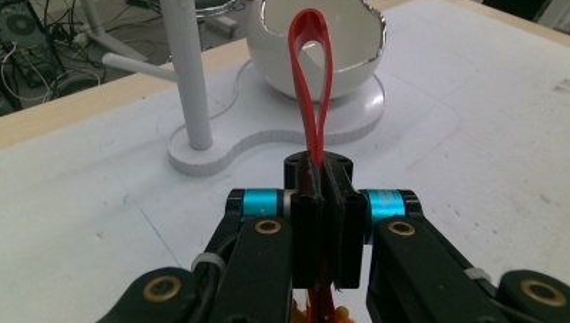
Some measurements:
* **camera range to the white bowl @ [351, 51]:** 33.0 centimeters
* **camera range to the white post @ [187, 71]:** 21.2 centimeters
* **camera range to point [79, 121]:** 29.9 centimeters
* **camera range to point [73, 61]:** 152.5 centimeters
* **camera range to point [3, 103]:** 120.8 centimeters
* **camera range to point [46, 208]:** 23.2 centimeters
